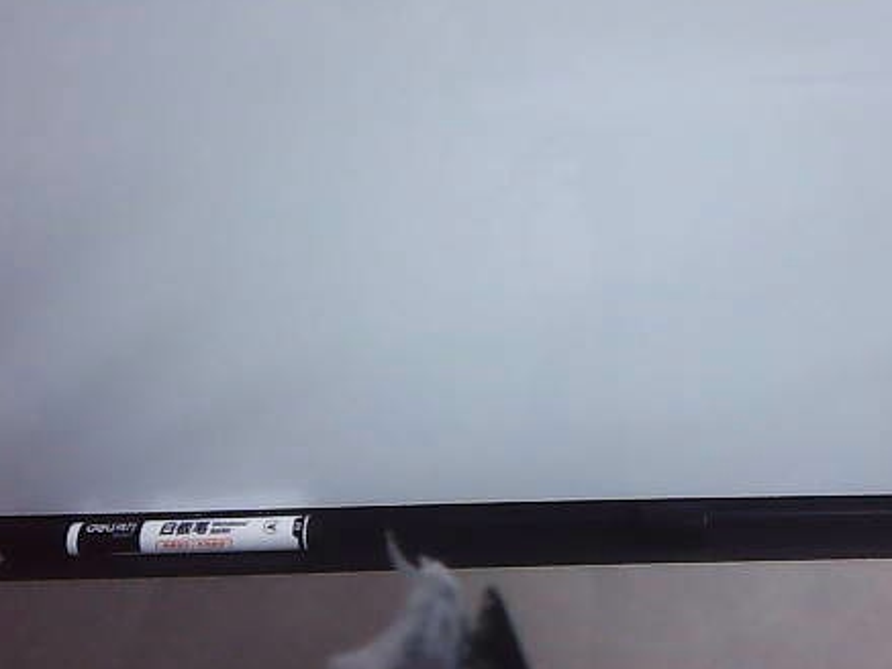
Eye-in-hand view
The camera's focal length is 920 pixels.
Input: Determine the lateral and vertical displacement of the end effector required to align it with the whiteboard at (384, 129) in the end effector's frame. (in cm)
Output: Left: 6.3 centimetres and down: 6.0 centimetres
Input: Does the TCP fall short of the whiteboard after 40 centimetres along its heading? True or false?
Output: False
